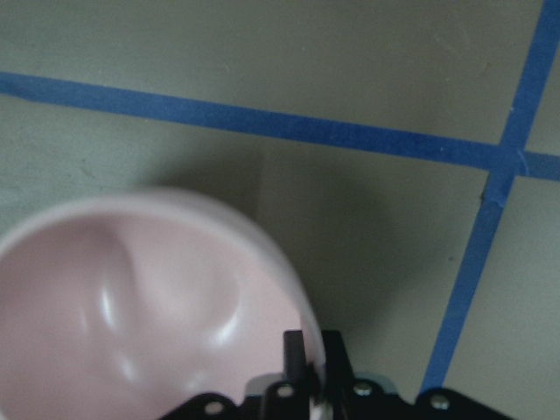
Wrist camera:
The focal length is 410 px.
What is the depth value of the spot at pixel (400, 157)? I need it in inches. Digits only. Answer: 6.5
what's the real distance the spot at pixel (279, 155) to the spot at pixel (400, 157)
I need it in inches. Digits only. Answer: 1.9
How far away from the viewer does the spot at pixel (374, 179) sit? I need it in inches. Digits only. Answer: 6.6
Estimate depth: the spot at pixel (128, 35). I need it in inches. Digits only. Answer: 6.1
How far is the spot at pixel (59, 93) from me, looking through this camera? I need it in inches. Digits only. Answer: 6.5
